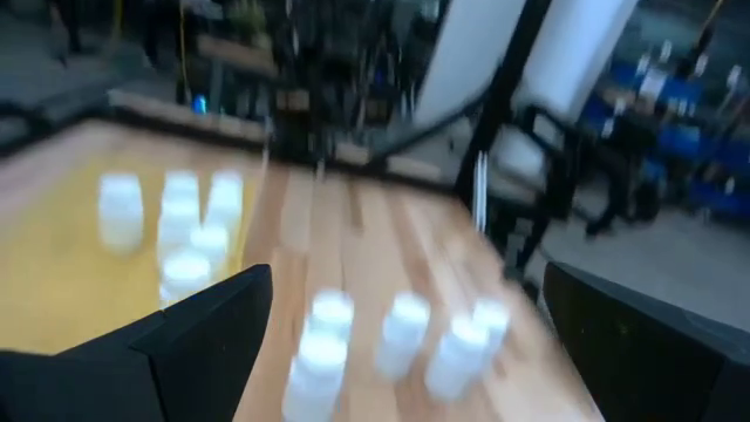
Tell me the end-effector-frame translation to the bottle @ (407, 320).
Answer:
Right by 1.4 centimetres / down by 14.1 centimetres / forward by 18.0 centimetres
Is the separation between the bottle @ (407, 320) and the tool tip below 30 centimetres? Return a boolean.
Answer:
True
